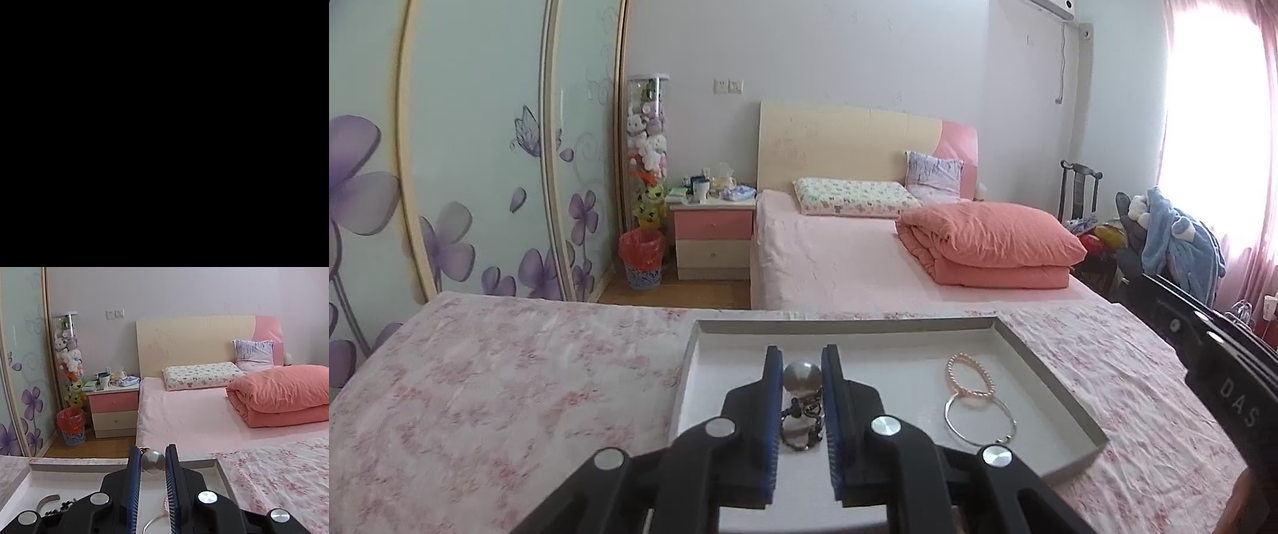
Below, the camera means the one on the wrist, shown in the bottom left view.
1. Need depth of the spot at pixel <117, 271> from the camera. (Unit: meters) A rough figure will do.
2.01 m
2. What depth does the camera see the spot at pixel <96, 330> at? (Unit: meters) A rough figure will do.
2.17 m
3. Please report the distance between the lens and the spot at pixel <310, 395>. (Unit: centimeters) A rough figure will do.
108 cm
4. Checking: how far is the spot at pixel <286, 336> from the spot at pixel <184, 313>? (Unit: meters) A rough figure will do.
1.17 m
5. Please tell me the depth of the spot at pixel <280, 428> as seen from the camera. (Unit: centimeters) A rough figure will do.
113 cm
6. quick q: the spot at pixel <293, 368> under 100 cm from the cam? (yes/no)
No
